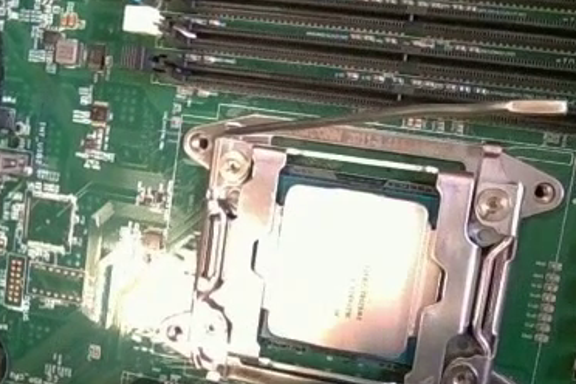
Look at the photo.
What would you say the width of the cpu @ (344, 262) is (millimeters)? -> 40 mm
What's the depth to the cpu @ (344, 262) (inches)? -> 6.4 in
